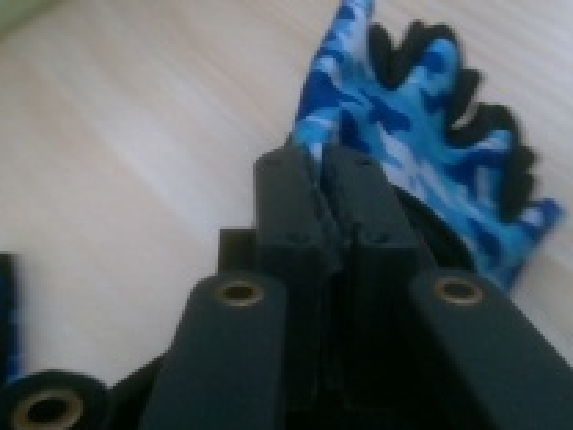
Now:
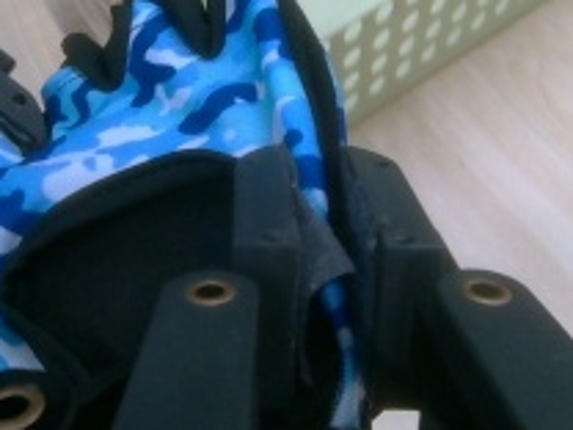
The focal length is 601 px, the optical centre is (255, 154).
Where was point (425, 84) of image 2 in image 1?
[37, 20]
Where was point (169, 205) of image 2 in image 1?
moved
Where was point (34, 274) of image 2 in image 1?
moved
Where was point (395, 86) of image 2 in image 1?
out of view
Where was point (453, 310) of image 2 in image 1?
on the gripper
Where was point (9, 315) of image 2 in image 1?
moved
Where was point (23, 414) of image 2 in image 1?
on the gripper
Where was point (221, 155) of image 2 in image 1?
out of view
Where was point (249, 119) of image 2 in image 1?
out of view
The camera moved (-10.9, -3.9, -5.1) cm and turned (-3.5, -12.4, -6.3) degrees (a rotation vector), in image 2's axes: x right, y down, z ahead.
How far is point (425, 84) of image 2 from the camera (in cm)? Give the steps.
Same point in image 1: (37, 20)
Lens distortion: small
Without the rotation = (37, 20) rotated by (3.5, 12.4, 6.3) degrees = (190, -27)
Disparity in x = 190 − 425 = -235 px
Pixels from centre = 190 − 255 = -65 px
Depth = (focal length × move right − pixels from centre × move ahead) / disparity = (601 × (-10.9) − (-65) × (-5.1)) / (-235) = (-6550.9 − 331.5) / (-235) = -6882.4 / (-235) = 29.3 cm
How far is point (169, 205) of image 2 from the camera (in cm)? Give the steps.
Same point in image 1: it moved, so can't triangulate
Depth ≈ 9.6 cm
